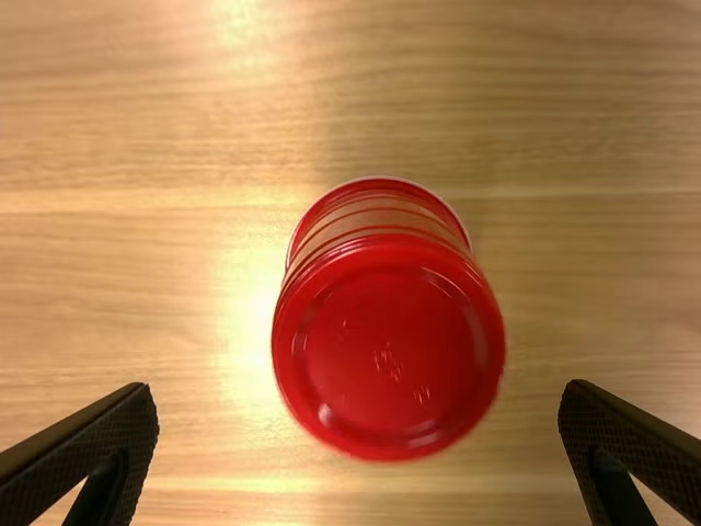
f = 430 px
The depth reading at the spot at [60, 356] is 234 mm.
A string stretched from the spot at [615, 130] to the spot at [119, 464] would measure 233 mm.
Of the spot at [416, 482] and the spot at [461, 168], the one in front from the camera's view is the spot at [461, 168].
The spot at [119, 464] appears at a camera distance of 69 mm.
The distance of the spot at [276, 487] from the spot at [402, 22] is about 255 mm.
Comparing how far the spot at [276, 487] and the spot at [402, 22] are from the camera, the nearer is the spot at [402, 22].
